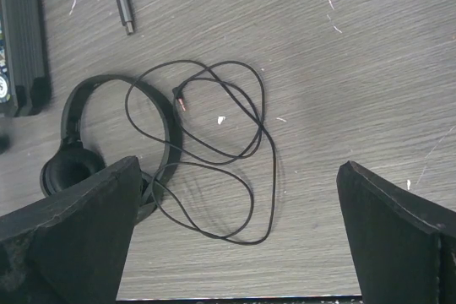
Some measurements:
Q: If this photo were flipped horizontally, would the black headphones @ (74, 163) appear on the right or left side of the gripper?
A: right
Q: Which side of the gripper, left or right, faces away from the black headphones @ (74, 163) in the camera image?
A: right
